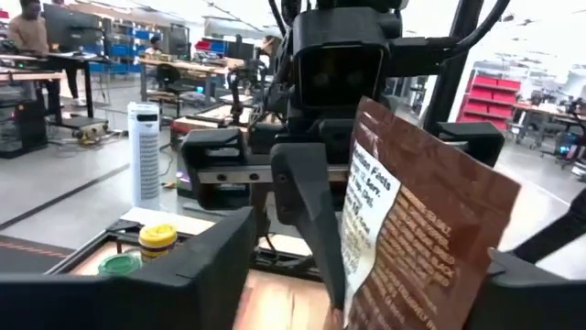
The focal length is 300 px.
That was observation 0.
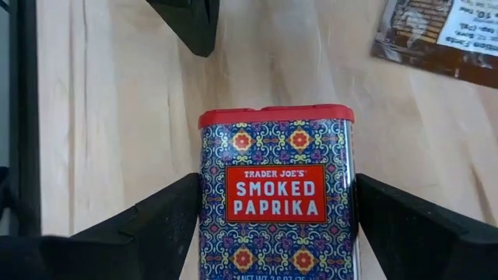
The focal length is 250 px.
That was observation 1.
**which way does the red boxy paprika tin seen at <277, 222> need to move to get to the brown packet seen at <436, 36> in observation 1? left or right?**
right

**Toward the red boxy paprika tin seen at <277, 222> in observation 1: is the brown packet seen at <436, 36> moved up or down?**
down

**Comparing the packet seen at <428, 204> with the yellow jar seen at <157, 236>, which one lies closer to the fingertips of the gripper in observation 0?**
packet

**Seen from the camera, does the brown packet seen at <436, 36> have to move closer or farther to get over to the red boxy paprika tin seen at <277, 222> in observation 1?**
closer

